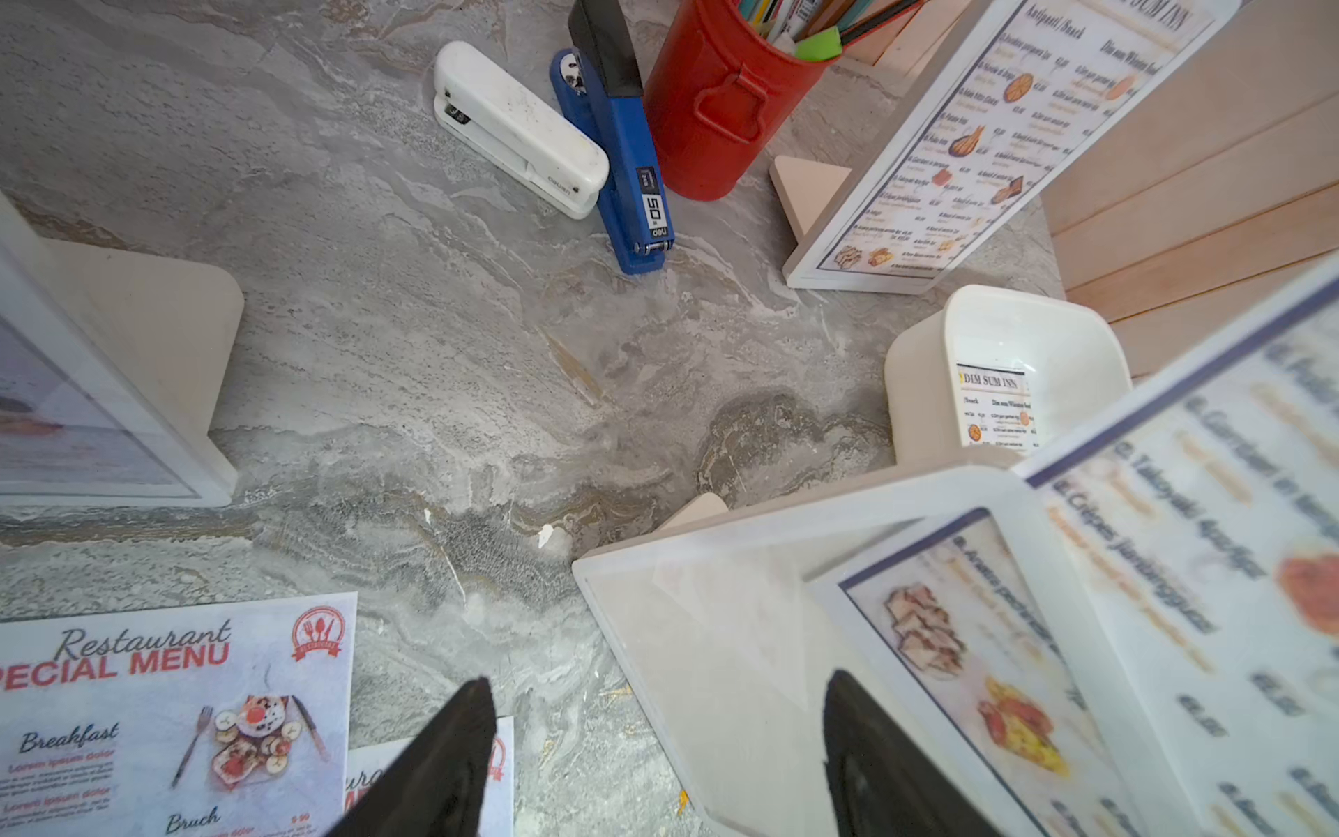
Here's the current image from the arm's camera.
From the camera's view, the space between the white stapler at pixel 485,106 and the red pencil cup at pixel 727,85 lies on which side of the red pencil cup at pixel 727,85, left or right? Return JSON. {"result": "left"}
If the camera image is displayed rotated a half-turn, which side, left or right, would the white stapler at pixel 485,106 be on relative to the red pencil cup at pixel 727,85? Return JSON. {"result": "right"}
